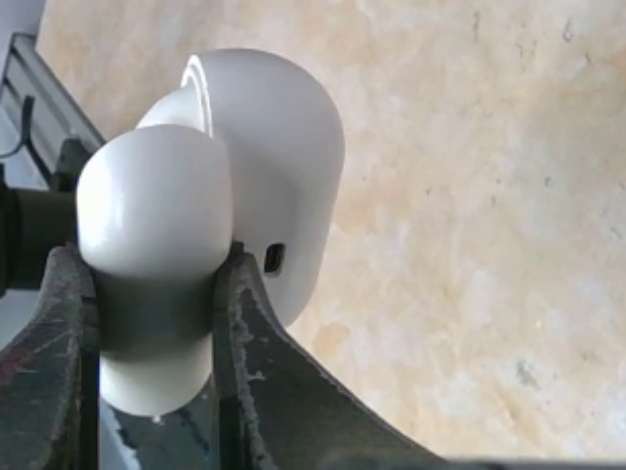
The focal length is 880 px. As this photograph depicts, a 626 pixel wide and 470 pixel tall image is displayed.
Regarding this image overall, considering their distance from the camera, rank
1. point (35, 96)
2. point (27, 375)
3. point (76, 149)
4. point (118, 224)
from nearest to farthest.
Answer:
point (27, 375) < point (118, 224) < point (76, 149) < point (35, 96)

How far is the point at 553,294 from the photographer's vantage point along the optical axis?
281 millimetres

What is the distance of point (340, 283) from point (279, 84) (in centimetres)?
21.1

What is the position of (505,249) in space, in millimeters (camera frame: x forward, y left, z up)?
(296, -61, -4)

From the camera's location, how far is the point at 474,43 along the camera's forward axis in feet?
1.017

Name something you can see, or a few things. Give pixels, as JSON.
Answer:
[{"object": "white charging case", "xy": [236, 186]}]

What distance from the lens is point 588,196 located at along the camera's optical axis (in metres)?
0.272

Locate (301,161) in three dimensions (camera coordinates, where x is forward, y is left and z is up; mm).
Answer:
(160, 2, 13)

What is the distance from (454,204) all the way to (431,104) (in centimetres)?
3.8

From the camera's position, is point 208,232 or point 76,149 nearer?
point 208,232

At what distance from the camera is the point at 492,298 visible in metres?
0.300

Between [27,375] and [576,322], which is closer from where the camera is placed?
[27,375]

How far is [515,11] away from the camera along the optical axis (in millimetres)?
296

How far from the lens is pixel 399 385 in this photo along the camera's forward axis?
33.4cm

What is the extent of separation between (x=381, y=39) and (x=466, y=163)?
7.0 centimetres

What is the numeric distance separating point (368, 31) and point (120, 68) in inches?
10.12

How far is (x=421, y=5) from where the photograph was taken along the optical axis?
33.2 centimetres

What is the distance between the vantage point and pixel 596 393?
268mm
